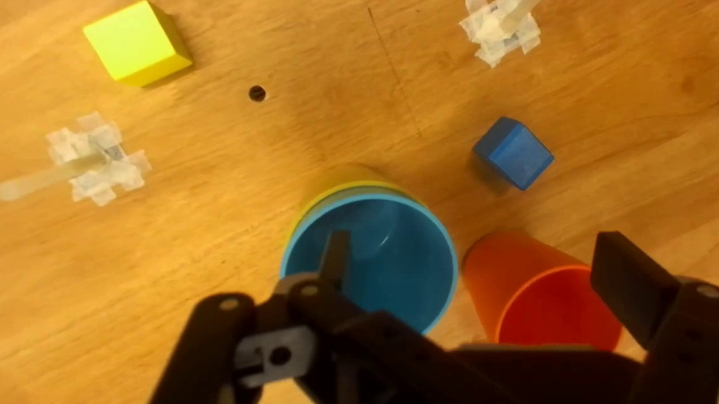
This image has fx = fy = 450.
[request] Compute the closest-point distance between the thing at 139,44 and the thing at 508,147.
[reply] 6.6 in
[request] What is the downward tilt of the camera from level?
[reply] 72°
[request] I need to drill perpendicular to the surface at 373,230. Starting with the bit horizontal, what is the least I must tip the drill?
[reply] 77°
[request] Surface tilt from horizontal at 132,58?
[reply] 0°
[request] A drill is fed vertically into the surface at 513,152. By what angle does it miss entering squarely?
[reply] 3°
